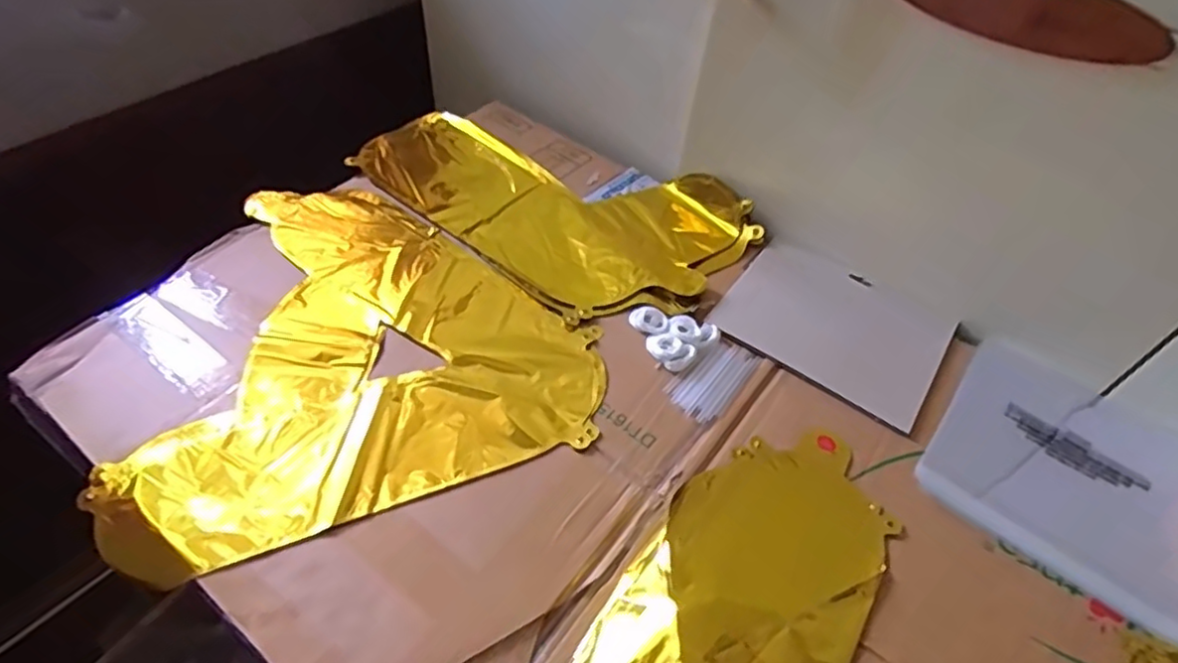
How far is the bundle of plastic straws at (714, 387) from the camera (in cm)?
56.1
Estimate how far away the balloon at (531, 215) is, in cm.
70.3
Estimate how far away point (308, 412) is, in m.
0.562
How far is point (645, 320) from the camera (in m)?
0.589
